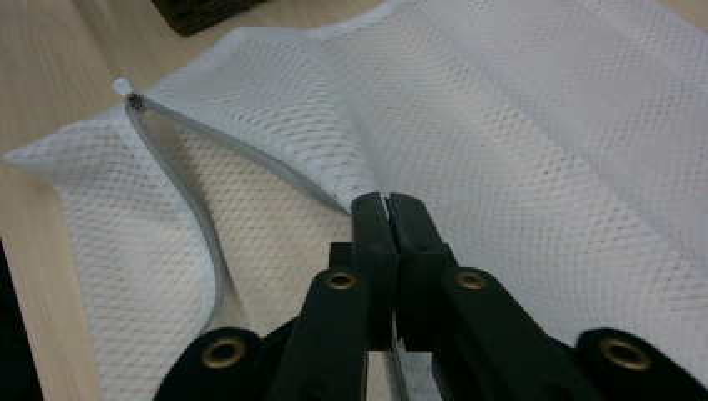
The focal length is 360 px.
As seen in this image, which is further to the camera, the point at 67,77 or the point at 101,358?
the point at 67,77

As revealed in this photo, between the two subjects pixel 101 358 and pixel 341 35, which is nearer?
pixel 101 358

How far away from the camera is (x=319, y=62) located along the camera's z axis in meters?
0.221

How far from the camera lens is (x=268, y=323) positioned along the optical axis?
19.2 centimetres

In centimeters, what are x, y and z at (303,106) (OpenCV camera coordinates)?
(-2.5, -4.9, 18.7)

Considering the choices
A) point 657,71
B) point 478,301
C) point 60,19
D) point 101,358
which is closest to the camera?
point 478,301

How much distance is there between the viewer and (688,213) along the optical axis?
0.223 metres

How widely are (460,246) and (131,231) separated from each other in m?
0.193

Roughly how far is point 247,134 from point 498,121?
17.0 centimetres

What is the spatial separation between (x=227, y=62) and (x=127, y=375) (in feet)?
0.613

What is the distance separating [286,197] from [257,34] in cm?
12.1

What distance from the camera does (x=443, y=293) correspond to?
0.072 m

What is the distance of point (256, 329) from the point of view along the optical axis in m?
0.192

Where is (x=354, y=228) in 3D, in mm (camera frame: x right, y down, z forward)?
(1, 7, 92)

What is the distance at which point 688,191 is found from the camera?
22.7 centimetres

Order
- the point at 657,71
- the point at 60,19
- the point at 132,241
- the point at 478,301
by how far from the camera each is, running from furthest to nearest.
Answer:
the point at 60,19 > the point at 657,71 > the point at 132,241 > the point at 478,301

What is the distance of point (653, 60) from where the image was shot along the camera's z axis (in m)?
0.269

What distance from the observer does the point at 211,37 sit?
11.56 inches

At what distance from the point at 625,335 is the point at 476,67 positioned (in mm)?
248

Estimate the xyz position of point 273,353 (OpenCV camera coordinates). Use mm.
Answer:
(-14, 27, 64)

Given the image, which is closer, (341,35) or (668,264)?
(668,264)

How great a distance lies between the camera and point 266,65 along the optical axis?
222 mm

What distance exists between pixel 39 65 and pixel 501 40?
36.2 cm
